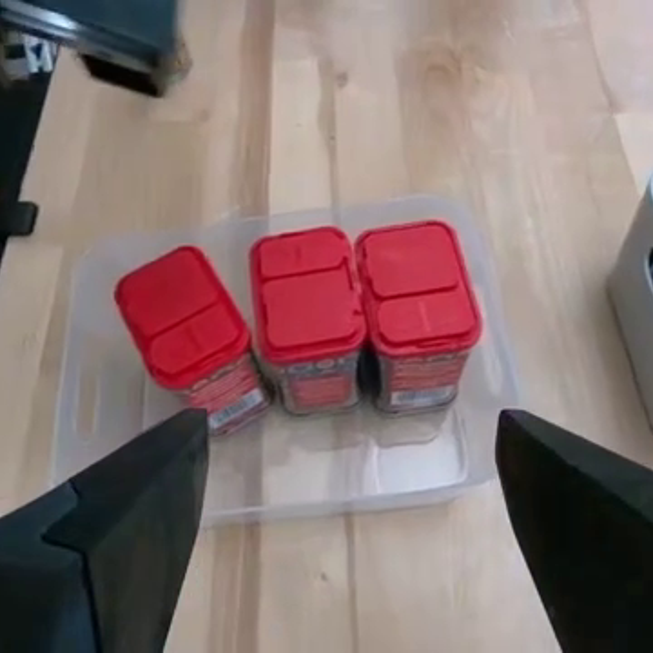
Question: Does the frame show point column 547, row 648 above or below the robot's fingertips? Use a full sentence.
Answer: Point column 547, row 648 appears below the robot's fingertips in the frame.

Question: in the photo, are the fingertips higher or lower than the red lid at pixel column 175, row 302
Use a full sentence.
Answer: In the photo, the fingertips appear lower than the red lid at pixel column 175, row 302.

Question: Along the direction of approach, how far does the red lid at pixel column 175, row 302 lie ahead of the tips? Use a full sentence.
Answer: The approach depth from the fingertips to the red lid at pixel column 175, row 302 is about 15.8 cm.

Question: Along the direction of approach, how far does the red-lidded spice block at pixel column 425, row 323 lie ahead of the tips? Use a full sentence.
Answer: The approach depth from the fingertips to the red-lidded spice block at pixel column 425, row 323 is about 13.8 cm.

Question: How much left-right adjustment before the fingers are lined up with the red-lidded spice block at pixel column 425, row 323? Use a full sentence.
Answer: The lateral move that lines the hand up with the red-lidded spice block at pixel column 425, row 323 is 4.2 cm to the right.

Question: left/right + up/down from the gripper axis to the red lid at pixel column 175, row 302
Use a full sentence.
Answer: To center the red lid at pixel column 175, row 302 on the tool axis, the gripper moves 6.7 cm to the left and 2.6 cm down.

